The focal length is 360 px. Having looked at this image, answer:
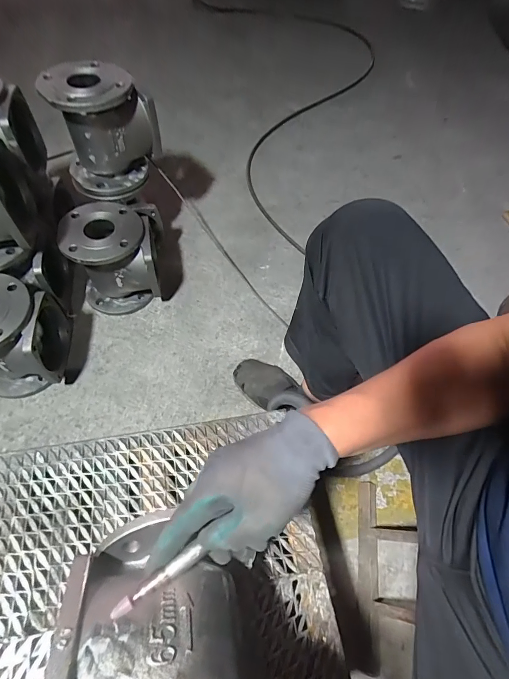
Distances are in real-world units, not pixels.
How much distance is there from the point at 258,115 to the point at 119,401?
892 mm

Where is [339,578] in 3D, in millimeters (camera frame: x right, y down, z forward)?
(148, 414, 618)

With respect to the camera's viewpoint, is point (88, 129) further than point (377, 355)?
Yes

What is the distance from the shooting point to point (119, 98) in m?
0.66

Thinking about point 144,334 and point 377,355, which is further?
point 144,334

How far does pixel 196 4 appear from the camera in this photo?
4.071ft

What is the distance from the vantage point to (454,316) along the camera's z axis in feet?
1.43

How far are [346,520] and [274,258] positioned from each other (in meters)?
0.64

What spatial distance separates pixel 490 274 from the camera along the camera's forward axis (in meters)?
1.05

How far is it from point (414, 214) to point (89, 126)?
0.87 meters

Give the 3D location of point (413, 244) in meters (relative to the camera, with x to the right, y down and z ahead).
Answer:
(0.195, -0.116, 0.436)

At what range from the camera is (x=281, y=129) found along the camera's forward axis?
1036 millimetres

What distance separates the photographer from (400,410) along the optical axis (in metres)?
0.31

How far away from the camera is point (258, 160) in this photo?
40.46 inches

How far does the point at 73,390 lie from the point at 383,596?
72.1cm

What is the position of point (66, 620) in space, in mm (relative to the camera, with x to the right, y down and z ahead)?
(-147, 220, 280)

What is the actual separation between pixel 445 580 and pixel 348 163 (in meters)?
1.07

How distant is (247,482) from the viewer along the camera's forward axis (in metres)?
0.28

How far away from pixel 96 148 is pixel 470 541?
2.842 feet

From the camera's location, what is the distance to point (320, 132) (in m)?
1.05

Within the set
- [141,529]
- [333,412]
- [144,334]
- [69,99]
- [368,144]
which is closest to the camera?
[333,412]

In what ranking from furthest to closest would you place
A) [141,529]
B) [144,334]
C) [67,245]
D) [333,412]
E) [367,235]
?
[144,334], [67,245], [367,235], [141,529], [333,412]

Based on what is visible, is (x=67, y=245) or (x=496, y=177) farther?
(x=496, y=177)
